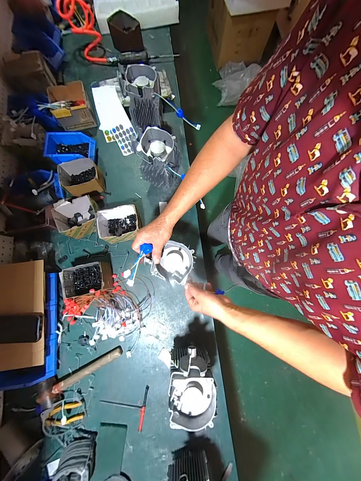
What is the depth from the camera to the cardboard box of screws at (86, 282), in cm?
61.5
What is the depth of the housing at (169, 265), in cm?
49.5
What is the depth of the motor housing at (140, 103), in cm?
68.8
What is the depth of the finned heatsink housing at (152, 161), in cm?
63.5
